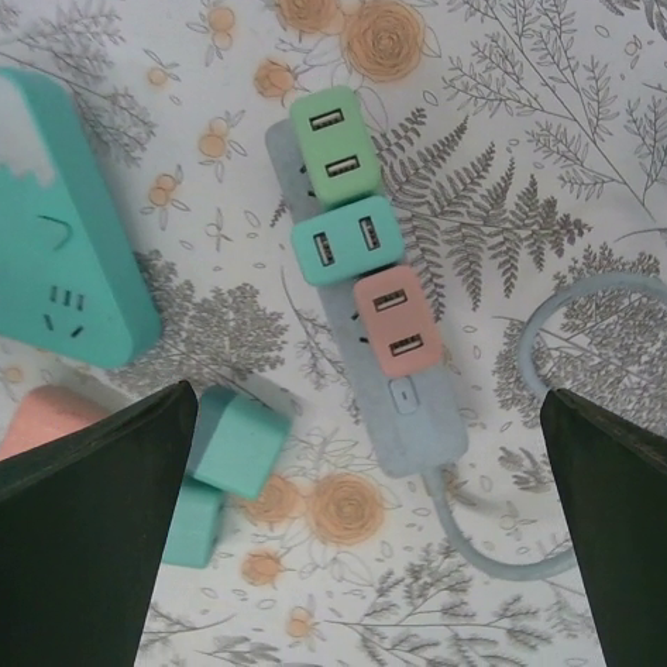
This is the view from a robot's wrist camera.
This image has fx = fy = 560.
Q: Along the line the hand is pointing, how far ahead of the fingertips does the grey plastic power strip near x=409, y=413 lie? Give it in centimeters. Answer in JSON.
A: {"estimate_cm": 5.4}
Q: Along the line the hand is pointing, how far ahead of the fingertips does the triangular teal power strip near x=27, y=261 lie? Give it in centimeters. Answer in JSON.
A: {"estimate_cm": 9.7}
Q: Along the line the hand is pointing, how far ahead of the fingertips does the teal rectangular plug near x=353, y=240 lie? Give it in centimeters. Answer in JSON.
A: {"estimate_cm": 7.7}
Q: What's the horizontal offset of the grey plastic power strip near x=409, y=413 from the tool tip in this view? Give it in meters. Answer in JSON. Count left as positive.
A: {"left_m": -0.018}
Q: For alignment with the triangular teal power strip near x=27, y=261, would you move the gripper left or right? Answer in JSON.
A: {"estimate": "left"}
